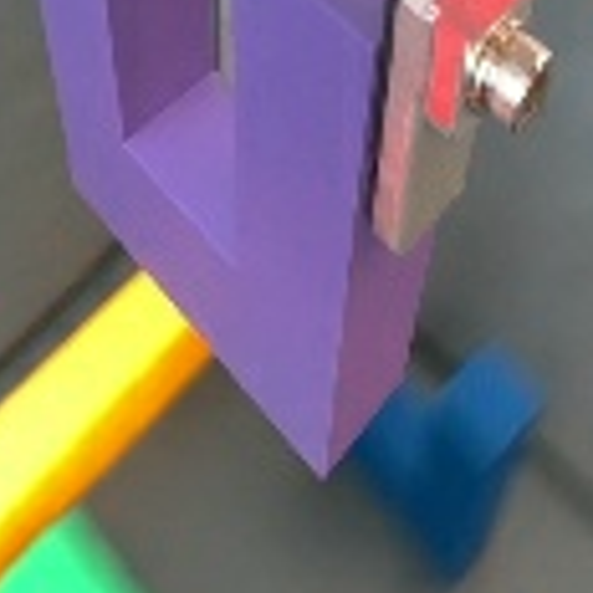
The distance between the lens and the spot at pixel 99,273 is 478 mm.
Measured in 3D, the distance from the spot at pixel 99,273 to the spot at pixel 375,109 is 367 mm.
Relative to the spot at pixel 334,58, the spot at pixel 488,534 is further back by 254 mm.
